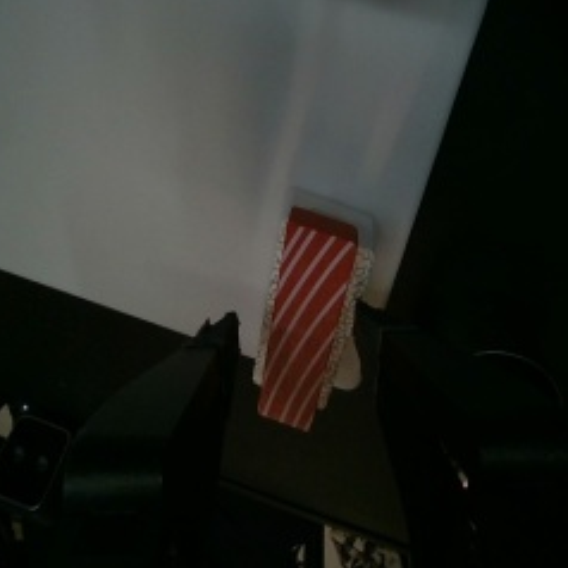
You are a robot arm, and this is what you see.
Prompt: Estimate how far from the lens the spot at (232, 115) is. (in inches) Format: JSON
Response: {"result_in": 6.0}

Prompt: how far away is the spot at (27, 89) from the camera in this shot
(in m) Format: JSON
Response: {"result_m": 0.166}

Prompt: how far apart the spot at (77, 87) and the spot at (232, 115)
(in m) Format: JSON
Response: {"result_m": 0.071}

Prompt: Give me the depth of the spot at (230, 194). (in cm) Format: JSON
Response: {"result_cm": 16.8}

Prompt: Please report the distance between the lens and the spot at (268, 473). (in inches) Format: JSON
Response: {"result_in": 9.7}

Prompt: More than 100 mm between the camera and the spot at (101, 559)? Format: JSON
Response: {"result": false}

